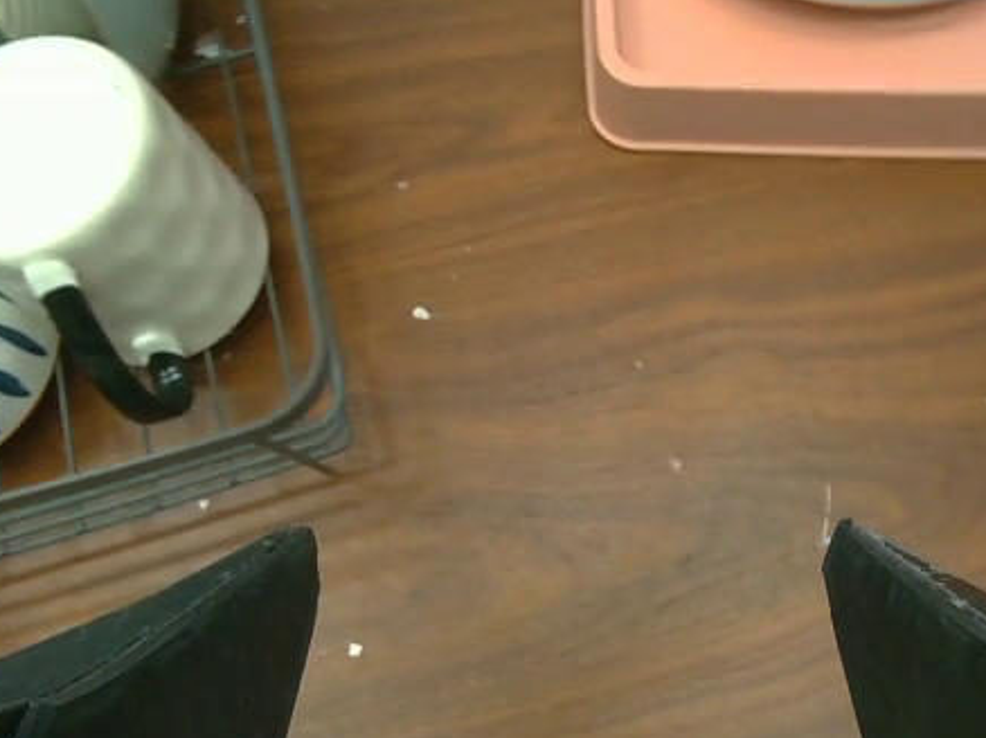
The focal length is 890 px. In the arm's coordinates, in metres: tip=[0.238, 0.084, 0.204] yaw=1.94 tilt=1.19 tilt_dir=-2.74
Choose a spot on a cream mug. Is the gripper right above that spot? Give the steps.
Cream mug: at (52, 169)
Going straight down, the gripper lands at: (619, 647)
Error right in the picture ≈ -0.167 m
Error up in the picture ≈ 0.133 m
Picture right, in the arm's axes = (cos(yaw), sin(yaw)) = (cos(1.94), sin(1.94)) = (-0.361, 0.933)
Picture up, in the arm's axes = (-sin(yaw), cos(yaw)) = (-0.933, -0.361)
Move = error right · picture right + error up · picture up = -0.167 · (-0.361, 0.933) + 0.133 · (-0.933, -0.361) = (-0.064, -0.204) m
Goal = tip + move = (0.238, 0.084) + (-0.064, -0.204) = (0.174, -0.120) m
Length of the move = √((-0.064)² + (-0.204)²) = 0.214 m
Lined up (within 0.02 m)? 0.214 ≥ 0.02, so no
